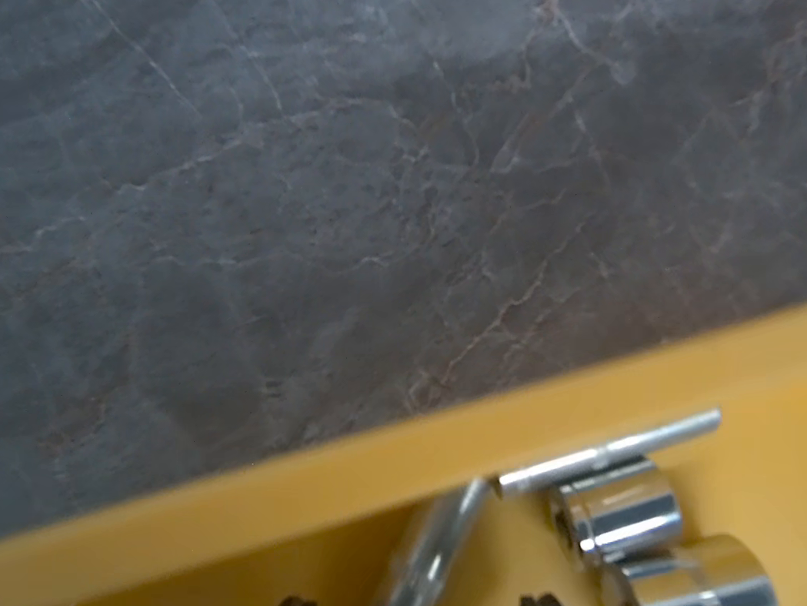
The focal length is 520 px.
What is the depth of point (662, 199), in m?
0.116
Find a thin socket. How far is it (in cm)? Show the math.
Pixel: (572, 466)
Endpoints: (495, 489), (721, 420)
Span in pixels = √((721 − 495)² + (489 − 420)²) = 236 px
Real span ≈ 4.7 cm
Distance = focal length × real span ÷ span in pixels = 520 × 4.7 ÷ 236 = 10.4 cm
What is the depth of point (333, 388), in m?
0.108
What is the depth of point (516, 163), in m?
0.113
